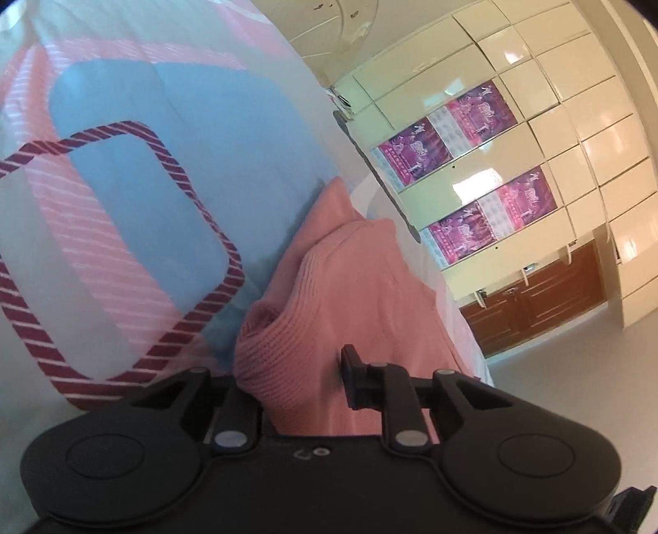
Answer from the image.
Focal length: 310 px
Q1. How far apart, point to point, are the spot at x=440, y=116 and the spot at x=104, y=274 (m)?
A1. About 2.45 meters

Q2. How far apart, point to point, are the spot at x=506, y=209 and the spot at x=452, y=169 (m)?
A2. About 0.56 meters

Q3. How far apart, point to point, are the spot at x=415, y=62 and the spot at x=452, y=31 (m)?
A3. About 0.43 meters

Q4. Camera distance of the spot at x=391, y=100 (m)?
A4. About 2.02 meters

Q5. Depth estimate for the spot at x=452, y=169, please. Report lengths in m.
A5. About 2.14 meters

Q6. Identify the one closer to the camera: the spot at x=104, y=274 or the spot at x=506, y=209.
A6. The spot at x=104, y=274

Q7. Distance of the spot at x=415, y=62 from the lens (m)?
A7. About 1.81 meters

